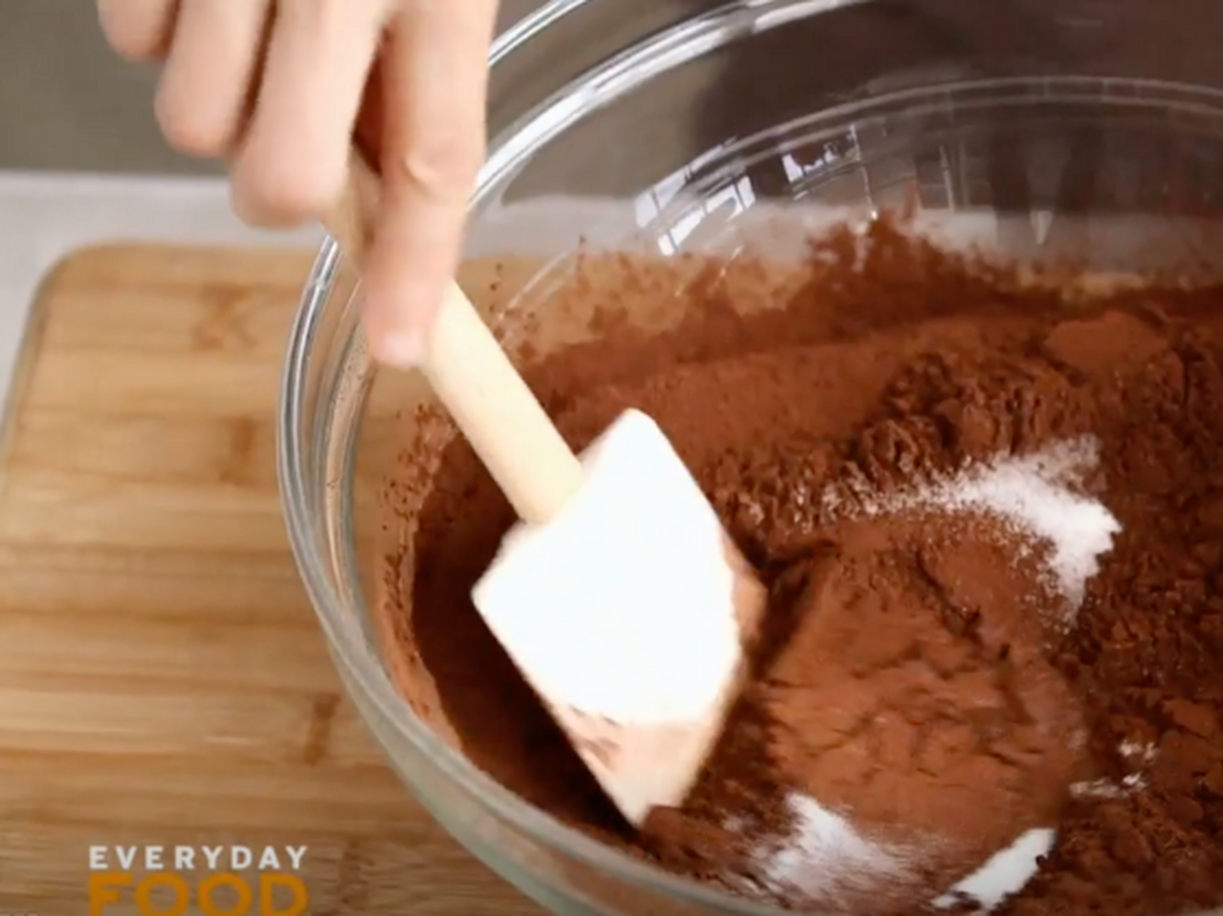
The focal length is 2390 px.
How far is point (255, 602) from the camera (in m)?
0.639
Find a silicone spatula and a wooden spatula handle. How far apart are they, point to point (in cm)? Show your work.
Silicone spatula: at (596, 565), depth: about 57.4 cm
Wooden spatula handle: at (475, 378), depth: about 53.4 cm
Difference across the image: about 4.9 cm
Depth difference = 57.4 - 53.4 = 4.0 cm
Total distance = sqrt(difference across the image^2 + depth difference^2) = sqrt(4.9^2 + 4.0^2) = 6.3 cm
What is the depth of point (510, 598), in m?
0.566
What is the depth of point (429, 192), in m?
0.455
